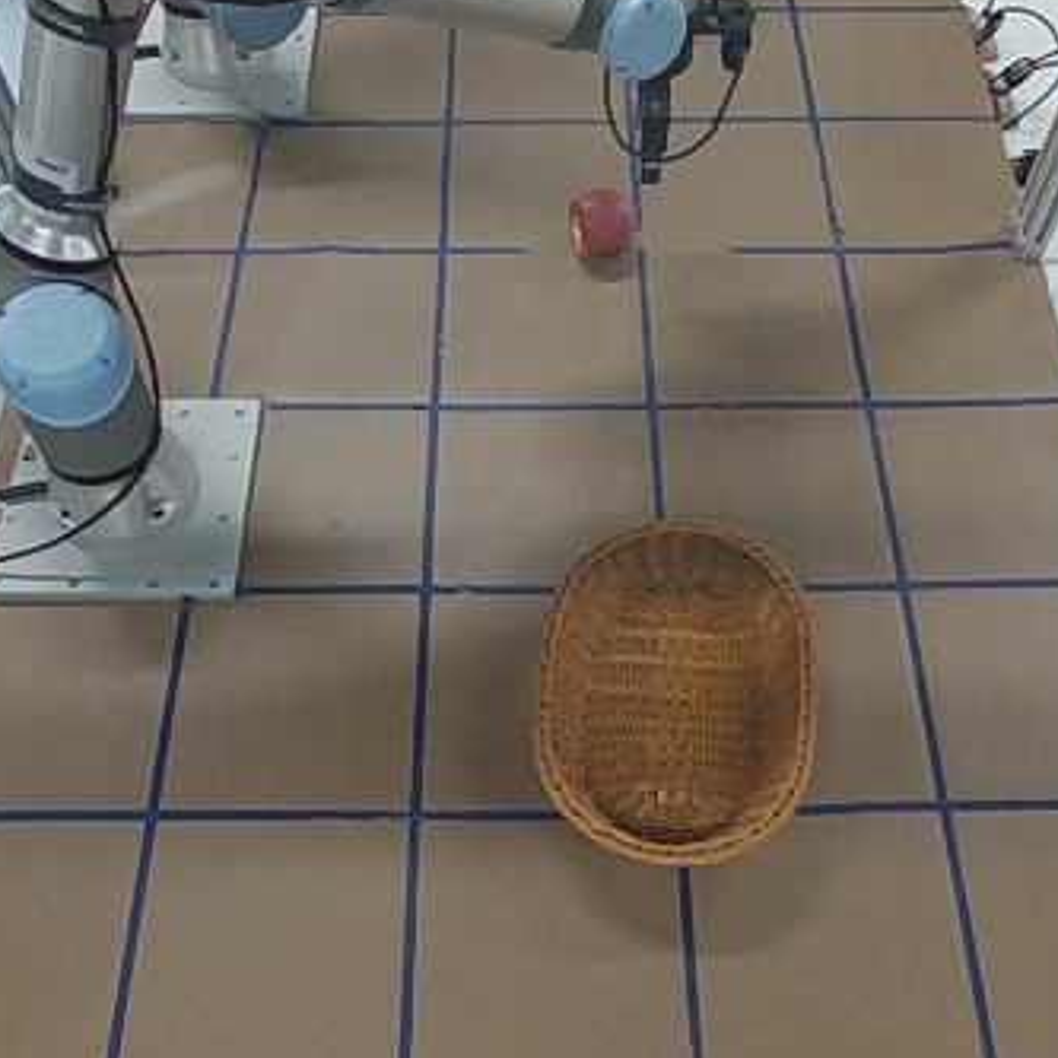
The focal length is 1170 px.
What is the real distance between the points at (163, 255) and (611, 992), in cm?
101.1
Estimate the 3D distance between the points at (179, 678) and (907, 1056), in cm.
73.7
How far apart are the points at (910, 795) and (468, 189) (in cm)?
92.4
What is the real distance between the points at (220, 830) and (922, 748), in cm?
64.8
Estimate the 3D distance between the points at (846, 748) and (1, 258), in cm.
90.0
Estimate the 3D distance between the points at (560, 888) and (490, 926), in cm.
7.0
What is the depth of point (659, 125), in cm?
118.3
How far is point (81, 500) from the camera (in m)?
1.147
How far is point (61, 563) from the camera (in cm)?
118.1
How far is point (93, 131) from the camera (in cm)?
99.5
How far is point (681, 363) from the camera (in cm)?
132.7
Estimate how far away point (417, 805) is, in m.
1.065
